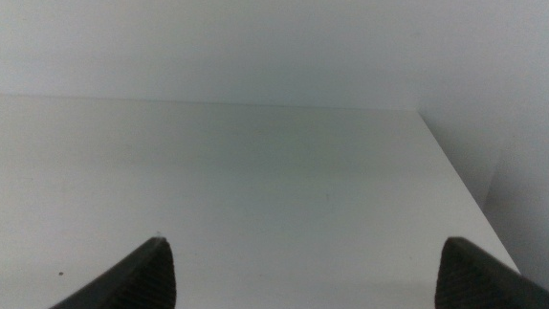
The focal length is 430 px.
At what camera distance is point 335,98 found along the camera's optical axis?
64.7cm

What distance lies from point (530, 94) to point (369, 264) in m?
0.430

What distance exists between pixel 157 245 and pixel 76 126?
19.30 inches

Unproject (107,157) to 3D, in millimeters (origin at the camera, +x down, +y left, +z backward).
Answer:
(3, 186, -489)

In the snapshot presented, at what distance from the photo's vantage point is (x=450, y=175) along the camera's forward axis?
19.68 inches

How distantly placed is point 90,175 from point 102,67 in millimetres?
231

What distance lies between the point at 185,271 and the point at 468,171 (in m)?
0.538

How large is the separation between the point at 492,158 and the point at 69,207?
2.018 feet

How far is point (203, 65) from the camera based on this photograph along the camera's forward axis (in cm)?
62.2

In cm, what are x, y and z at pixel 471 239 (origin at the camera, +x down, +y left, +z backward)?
(7.9, -18.2, -39.8)

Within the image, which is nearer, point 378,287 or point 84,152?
point 378,287

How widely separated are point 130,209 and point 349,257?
207 mm

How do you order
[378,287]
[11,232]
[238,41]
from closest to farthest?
[378,287] → [11,232] → [238,41]

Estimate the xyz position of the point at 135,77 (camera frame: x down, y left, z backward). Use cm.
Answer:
(-11.2, 20.1, -63.4)

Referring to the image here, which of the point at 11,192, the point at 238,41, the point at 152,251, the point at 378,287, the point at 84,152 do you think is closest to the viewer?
the point at 152,251

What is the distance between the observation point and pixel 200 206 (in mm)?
422

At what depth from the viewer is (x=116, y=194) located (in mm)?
429

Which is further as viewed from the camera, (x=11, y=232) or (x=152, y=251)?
(x=11, y=232)

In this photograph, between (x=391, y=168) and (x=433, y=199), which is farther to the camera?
(x=391, y=168)

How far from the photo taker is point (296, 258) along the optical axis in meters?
0.364

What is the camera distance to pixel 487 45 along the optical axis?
0.601m

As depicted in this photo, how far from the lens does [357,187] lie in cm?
46.4

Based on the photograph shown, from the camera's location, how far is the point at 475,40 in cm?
59.8
